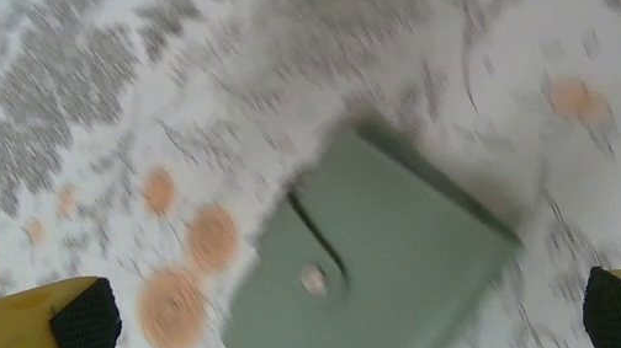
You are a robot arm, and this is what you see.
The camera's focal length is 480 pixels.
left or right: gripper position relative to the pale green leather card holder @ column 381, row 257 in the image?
left
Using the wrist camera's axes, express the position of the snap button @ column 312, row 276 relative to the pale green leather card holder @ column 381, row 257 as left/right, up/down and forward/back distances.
left 1.0 inches, down 0.4 inches and forward 0.3 inches
